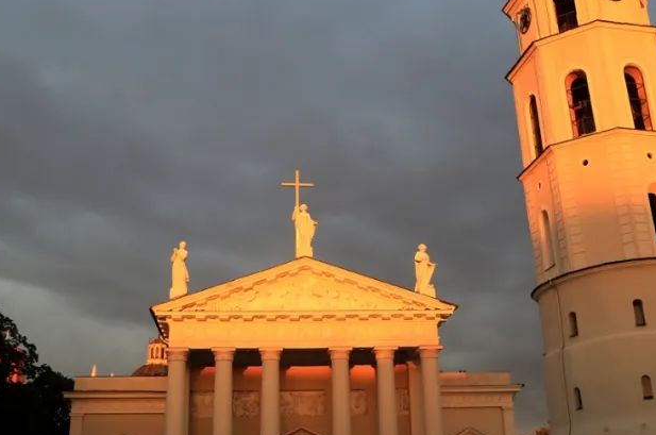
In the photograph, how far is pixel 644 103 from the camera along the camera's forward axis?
3014 centimetres

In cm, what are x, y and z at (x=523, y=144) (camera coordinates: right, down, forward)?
(854, -320, 3330)

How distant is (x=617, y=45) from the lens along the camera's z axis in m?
30.3

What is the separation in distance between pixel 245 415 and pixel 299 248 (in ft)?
29.0

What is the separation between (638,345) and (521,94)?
40.3 ft

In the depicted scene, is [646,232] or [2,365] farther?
[2,365]

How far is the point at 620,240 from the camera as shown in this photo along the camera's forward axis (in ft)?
90.7

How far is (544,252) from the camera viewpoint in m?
31.0

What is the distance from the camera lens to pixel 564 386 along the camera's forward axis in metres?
28.5

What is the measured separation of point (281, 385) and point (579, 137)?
774 inches

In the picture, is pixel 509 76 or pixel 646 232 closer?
pixel 646 232

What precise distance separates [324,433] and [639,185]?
19.8m

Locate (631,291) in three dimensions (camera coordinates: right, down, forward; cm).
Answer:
(1065, 261, 2692)

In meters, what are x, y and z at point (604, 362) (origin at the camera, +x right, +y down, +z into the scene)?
(9.60, 5.01, 26.74)

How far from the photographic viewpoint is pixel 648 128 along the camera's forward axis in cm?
2971

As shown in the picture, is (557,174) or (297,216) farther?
(297,216)

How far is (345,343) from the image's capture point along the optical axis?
119ft

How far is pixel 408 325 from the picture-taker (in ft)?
121

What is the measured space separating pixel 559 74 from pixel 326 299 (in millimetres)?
14814

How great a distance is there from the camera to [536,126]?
1287 inches

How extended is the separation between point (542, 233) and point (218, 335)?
15433 millimetres
